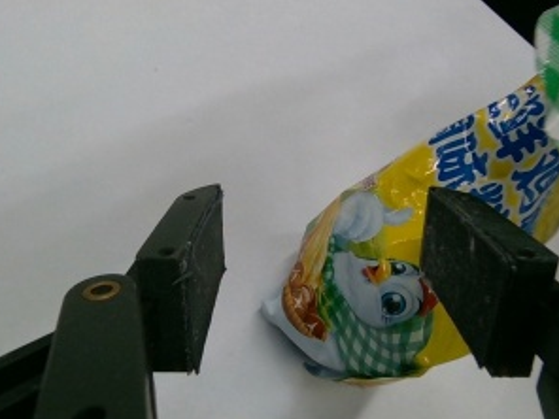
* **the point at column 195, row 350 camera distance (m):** 0.08
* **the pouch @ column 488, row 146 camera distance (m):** 0.15
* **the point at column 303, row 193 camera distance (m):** 0.28
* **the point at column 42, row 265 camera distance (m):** 0.20
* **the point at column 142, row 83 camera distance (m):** 0.27
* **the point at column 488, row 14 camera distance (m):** 0.54
